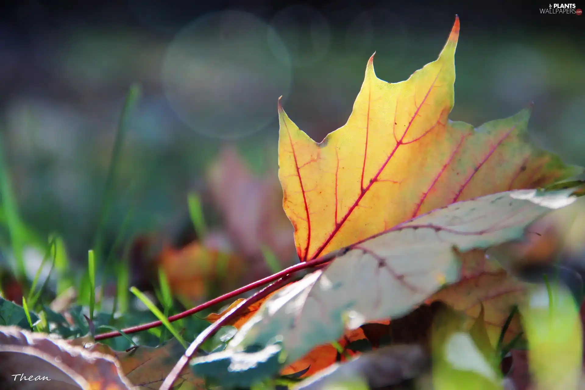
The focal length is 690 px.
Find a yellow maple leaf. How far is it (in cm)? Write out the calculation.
Position in the image: (407, 171)
Endpoints: (278, 164), (578, 173)
Size in the image = √((578 − 278)² + (173 − 164)²) = 300 px
True size ≈ 8.1 cm
Depth = focal length × true size ÷ size in the image = 690 × 8.1 ÷ 300 = 18.6 cm
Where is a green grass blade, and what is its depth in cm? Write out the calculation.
Position in the image: (115, 165)
Endpoints: (97, 258), (134, 84)
Size in the image = √((134 − 97)² + (258 − 84)²) = 178 px
True size ≈ 7.2 cm
Depth = focal length × true size ÷ size in the image = 690 × 7.2 ÷ 178 = 27.9 cm
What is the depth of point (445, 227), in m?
0.173
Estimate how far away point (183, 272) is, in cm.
31.1
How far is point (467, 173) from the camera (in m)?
0.186
